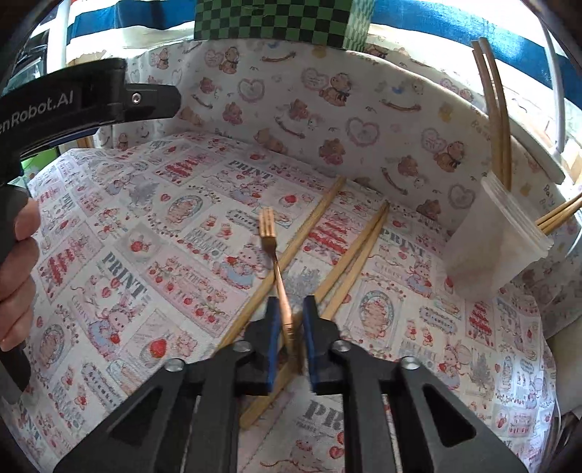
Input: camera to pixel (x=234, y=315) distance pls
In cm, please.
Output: Roughly 12.7 centimetres.
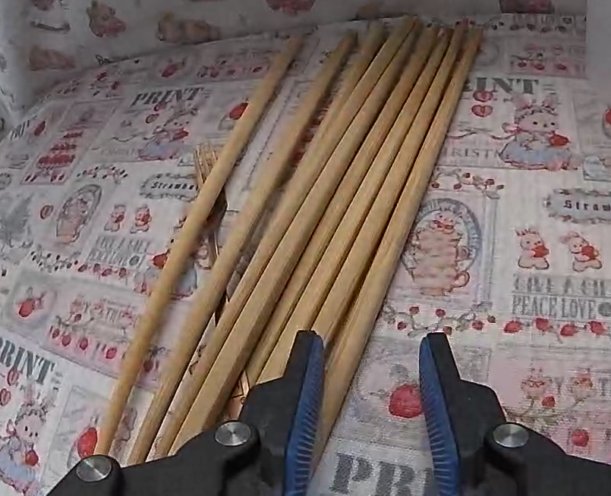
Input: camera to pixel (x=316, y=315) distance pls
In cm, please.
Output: Roughly 14.5 centimetres.
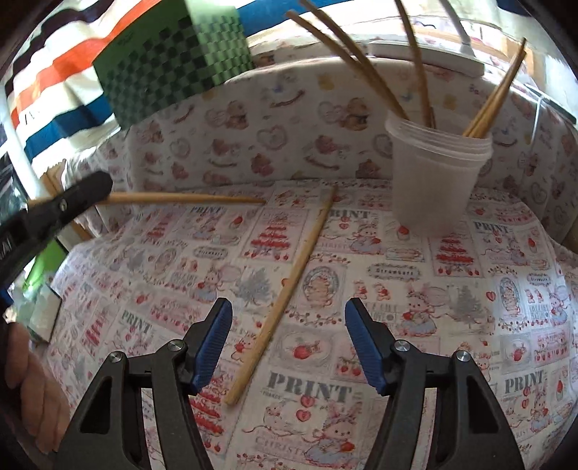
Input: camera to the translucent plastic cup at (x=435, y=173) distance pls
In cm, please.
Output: Roughly 13.1 centimetres.
